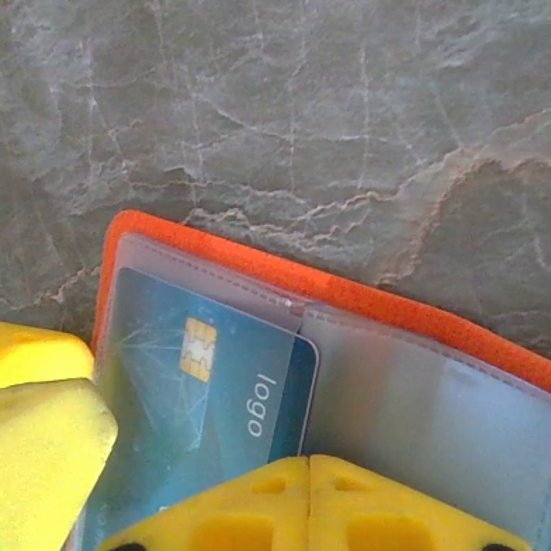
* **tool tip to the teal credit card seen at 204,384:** 0.03 m.
